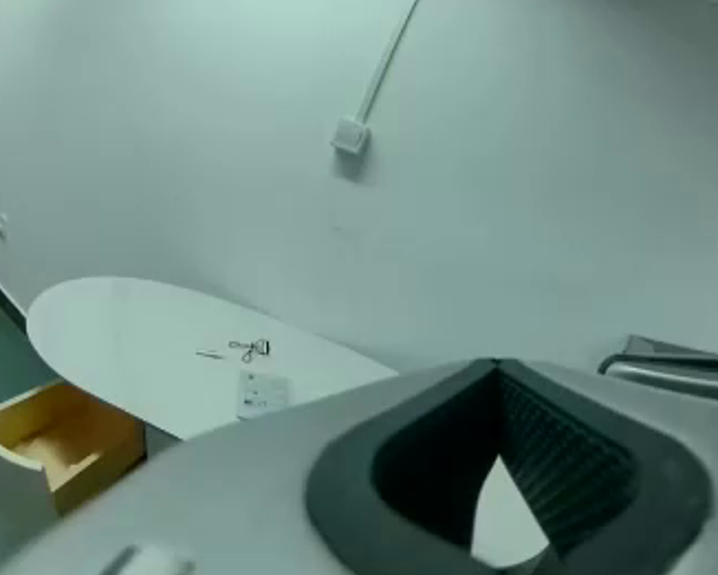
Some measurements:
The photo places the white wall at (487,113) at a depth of 79.0cm.
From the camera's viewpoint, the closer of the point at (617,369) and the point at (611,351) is the point at (617,369).
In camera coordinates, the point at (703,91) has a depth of 56.0cm.
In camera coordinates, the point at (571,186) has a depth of 77.1cm.
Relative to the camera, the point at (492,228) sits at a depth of 85.6cm.
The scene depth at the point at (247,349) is 87.0cm.
